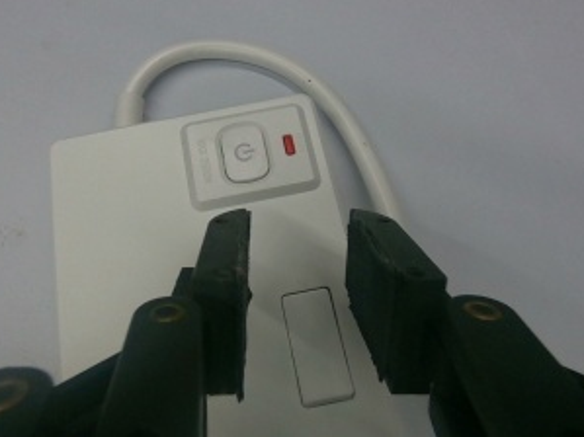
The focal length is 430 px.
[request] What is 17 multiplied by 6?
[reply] 17 multiplied by 6 is 102.
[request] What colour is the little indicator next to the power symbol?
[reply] Red
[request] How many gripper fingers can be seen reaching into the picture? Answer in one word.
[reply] Two
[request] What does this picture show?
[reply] A dark two-fingered gripper is held over a white electrical device, probably a power strip, with a button, a small indicator and a thick white cable, on a pale surface.
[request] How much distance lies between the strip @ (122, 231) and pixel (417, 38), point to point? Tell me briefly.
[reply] They're about 13.3 cm apart.
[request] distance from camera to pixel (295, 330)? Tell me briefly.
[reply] Pixel (295, 330) sits about 11.4 cm away.
